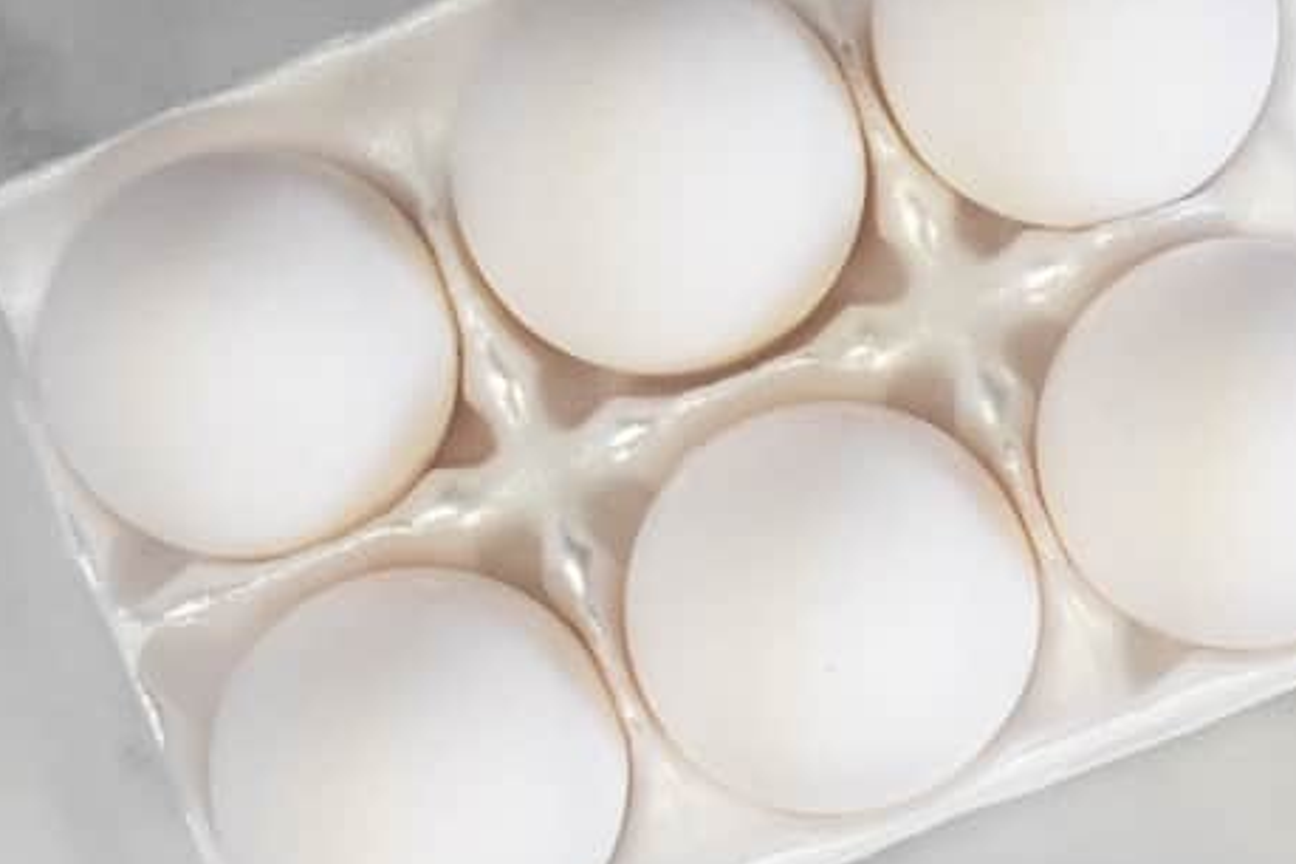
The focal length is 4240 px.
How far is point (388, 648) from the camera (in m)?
0.430
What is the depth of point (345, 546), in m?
0.446
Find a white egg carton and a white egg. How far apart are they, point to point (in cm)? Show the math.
White egg carton: at (862, 343), depth ~ 45.1 cm
White egg: at (247, 351), depth ~ 42.2 cm
Gap in the image plane ~ 5.9 cm
Depth gap = 45.1 - 42.2 = 2.9 cm
Straight-line distance = sqrt(gap in the image plane**2 + depth gap**2) = sqrt(5.9**2 + 2.9**2) = 6.6 cm
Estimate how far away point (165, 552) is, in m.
0.447
